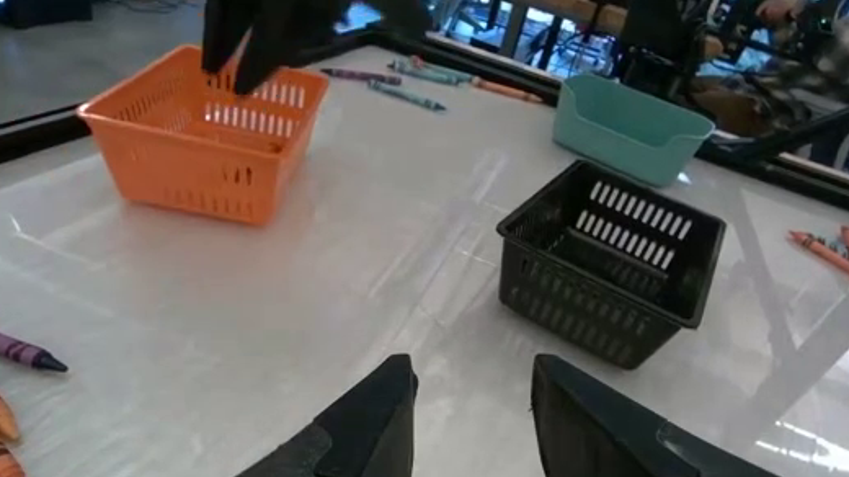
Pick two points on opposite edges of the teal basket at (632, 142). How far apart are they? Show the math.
Real size ≈ 14.2 cm
Edge pixels: (558, 104), (692, 156)
Apparent size = √((692 - 558)² + (156 - 104)²) = 144 px
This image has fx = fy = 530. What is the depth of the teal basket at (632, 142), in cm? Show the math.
Depth = focal length × real size / apparent size = 530 × 14.2 / 144 = 52.3 cm
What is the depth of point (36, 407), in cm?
20.4
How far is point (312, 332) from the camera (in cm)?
27.1
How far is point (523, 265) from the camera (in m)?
0.288
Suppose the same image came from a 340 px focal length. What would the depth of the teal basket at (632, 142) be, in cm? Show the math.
Depth = focal length × real size / apparent size = 340 × 14.2 / 144 = 33.5 cm
